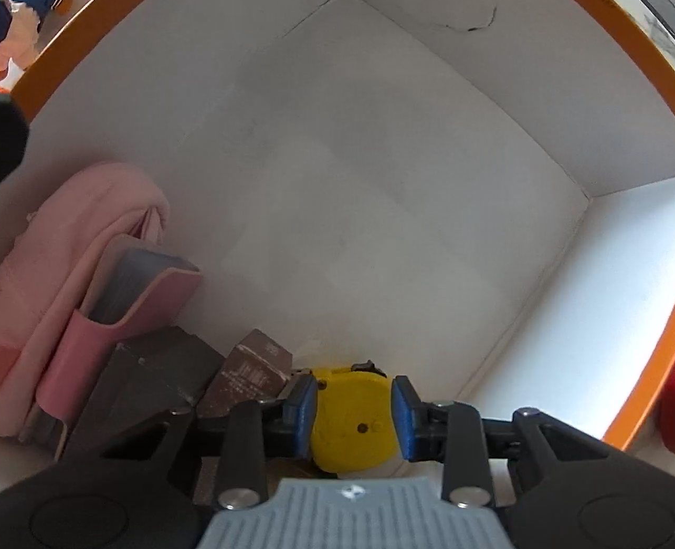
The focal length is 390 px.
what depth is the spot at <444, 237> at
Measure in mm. 205
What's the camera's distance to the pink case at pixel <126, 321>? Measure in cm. 11.8
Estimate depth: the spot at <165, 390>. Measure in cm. 12.2
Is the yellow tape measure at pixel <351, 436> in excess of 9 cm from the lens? yes
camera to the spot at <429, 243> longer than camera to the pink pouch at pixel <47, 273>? yes
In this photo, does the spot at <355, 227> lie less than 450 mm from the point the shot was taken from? yes
